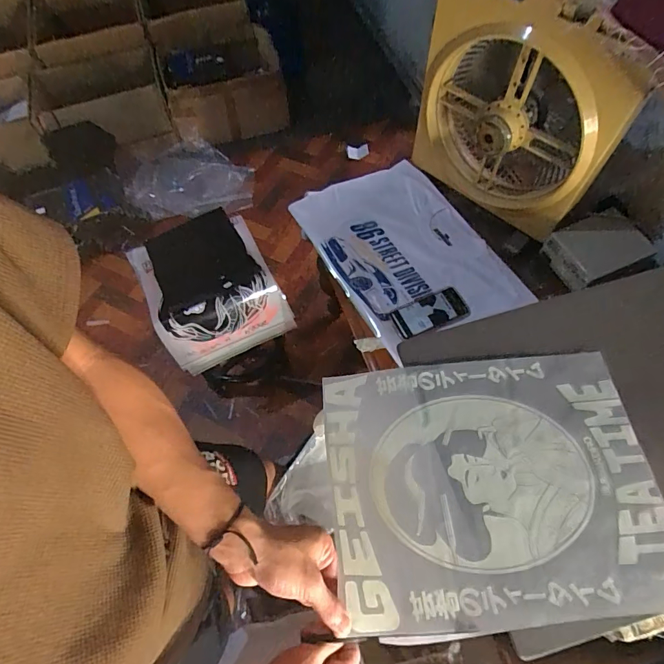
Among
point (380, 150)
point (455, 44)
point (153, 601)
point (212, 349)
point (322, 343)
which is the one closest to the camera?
point (153, 601)

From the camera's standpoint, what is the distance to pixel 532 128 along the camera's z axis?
81.6 cm

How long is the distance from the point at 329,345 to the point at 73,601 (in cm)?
126.8

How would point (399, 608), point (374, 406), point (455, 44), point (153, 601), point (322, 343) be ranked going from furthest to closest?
point (322, 343), point (455, 44), point (374, 406), point (399, 608), point (153, 601)

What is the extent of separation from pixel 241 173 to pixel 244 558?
6.317ft

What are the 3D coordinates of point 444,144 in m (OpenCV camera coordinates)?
(0.272, -0.456, 0.996)

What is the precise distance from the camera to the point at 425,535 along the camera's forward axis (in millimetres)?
478

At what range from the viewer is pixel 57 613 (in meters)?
0.290

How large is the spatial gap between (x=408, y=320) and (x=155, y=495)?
2.126 ft

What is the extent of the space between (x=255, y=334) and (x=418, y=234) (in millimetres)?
524

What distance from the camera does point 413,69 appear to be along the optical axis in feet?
5.851

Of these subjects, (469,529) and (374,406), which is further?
(374,406)

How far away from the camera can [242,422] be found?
147.9 cm

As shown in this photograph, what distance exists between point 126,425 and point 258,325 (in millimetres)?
775

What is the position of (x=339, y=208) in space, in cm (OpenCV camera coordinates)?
(1.9, -32.0, 106.0)

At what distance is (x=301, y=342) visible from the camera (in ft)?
5.094

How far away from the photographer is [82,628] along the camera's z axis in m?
0.303

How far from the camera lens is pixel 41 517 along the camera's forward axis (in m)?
0.279

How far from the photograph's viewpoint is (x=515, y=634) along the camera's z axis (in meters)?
0.427

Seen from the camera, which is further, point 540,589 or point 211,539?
point 540,589

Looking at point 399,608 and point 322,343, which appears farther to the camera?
point 322,343

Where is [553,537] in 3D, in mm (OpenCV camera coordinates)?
(254, 236, 470)

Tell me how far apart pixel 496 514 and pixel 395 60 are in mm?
1896
